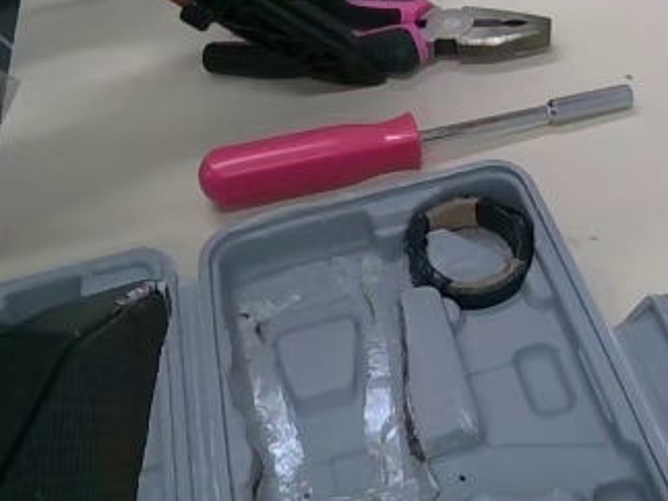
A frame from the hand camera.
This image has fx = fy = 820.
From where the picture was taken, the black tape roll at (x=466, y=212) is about 292 millimeters away.
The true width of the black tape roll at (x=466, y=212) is 43 millimeters.
